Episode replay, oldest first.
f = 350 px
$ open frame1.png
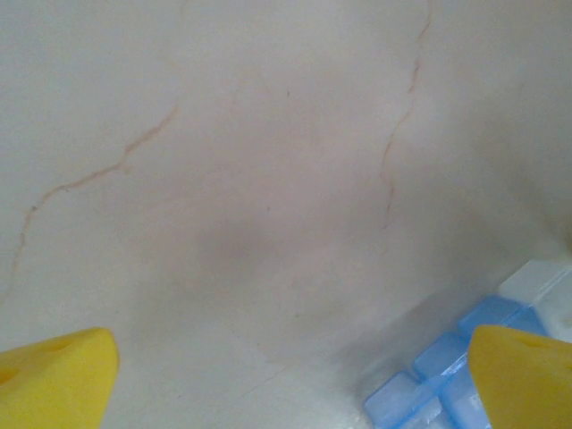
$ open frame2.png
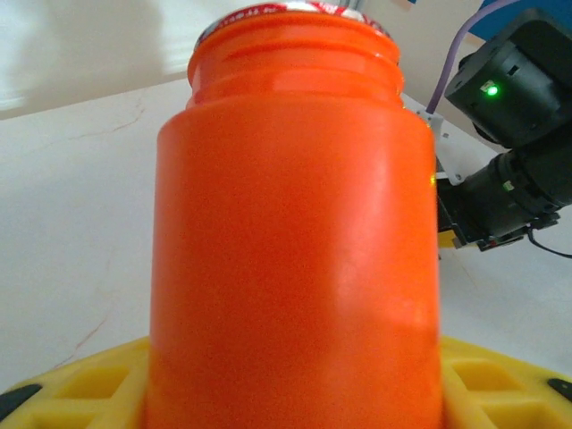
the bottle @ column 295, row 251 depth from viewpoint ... 5.4cm.
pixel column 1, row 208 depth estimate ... 31.5cm.
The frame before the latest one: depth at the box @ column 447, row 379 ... 14.6cm.
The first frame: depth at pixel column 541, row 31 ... 19.0cm.
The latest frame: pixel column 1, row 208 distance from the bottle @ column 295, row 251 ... 36.9cm.
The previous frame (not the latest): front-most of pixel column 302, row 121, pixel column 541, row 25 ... Pixel column 302, row 121.
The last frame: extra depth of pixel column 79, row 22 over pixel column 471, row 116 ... 15.8cm.
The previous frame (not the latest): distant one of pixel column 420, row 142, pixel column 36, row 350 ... Pixel column 420, row 142.
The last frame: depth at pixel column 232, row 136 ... 5.6cm.
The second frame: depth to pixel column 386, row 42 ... 6.6cm.
